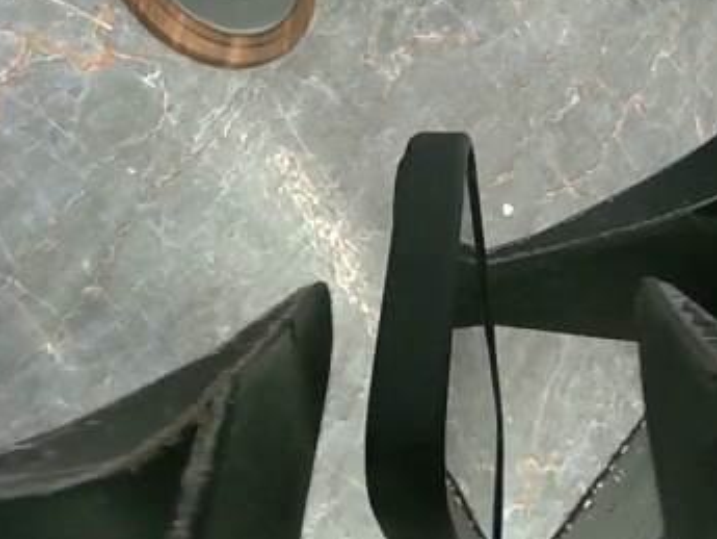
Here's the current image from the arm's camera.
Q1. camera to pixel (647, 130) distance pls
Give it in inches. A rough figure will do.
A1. 21 inches

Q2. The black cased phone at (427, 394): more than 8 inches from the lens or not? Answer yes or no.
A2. No

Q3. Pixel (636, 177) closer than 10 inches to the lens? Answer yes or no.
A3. No

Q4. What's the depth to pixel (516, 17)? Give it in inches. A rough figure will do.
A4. 18 inches

